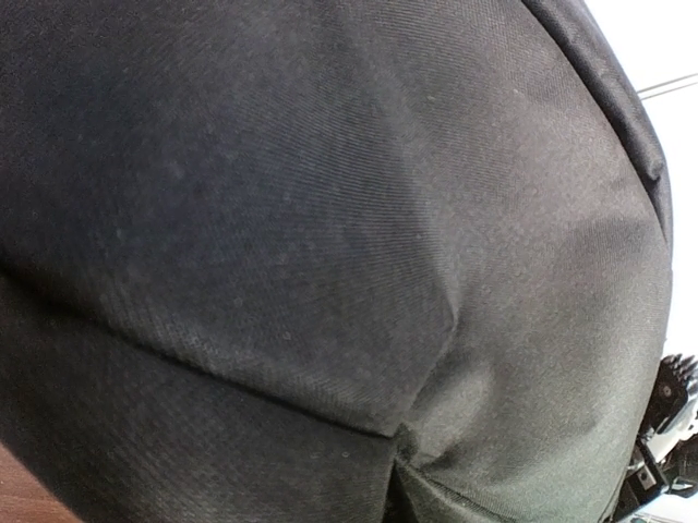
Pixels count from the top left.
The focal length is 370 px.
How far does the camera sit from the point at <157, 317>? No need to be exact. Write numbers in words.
Six centimetres.
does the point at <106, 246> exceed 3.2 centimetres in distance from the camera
Yep.
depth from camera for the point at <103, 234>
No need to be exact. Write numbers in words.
Six centimetres.
